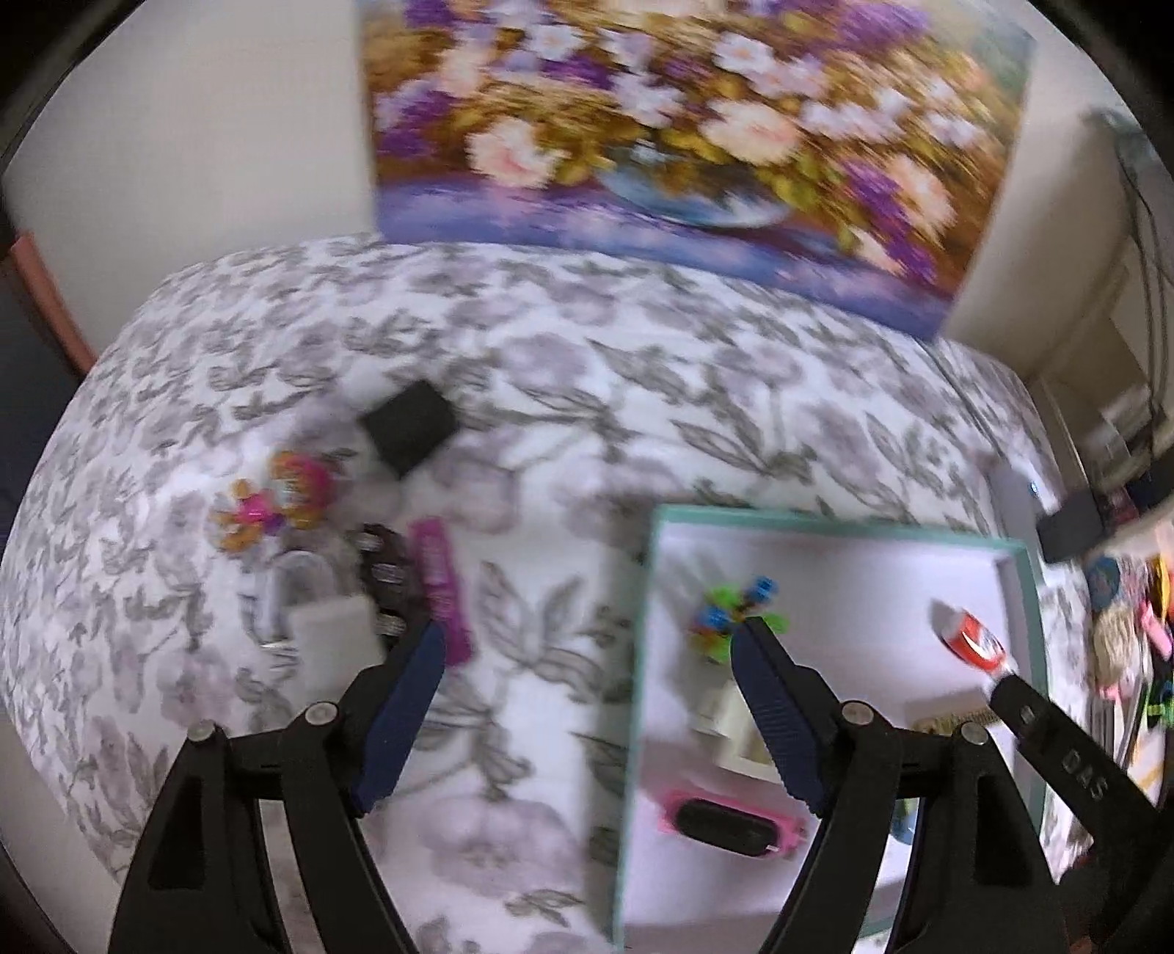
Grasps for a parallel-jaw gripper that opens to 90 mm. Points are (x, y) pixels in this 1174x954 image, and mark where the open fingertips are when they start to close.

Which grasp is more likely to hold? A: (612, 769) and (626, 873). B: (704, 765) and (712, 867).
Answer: B

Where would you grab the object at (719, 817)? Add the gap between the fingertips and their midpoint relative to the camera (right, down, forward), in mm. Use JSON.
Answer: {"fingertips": [[697, 859], [731, 778]], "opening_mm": 40, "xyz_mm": [56, 135, 153]}

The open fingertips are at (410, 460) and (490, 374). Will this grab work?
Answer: No

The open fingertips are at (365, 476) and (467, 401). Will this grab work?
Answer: Yes

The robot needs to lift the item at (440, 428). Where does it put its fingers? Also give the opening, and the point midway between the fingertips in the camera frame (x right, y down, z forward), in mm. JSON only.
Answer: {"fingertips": [[365, 478], [464, 395]], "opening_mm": 82, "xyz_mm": [-104, -42, 260]}

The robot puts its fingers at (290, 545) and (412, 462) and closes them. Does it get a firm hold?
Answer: No

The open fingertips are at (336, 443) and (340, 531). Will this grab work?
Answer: No

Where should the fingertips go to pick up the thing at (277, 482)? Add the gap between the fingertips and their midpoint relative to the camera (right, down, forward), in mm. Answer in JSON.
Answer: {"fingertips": [[221, 544], [331, 465]], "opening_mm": 90, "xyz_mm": [-184, 0, 219]}

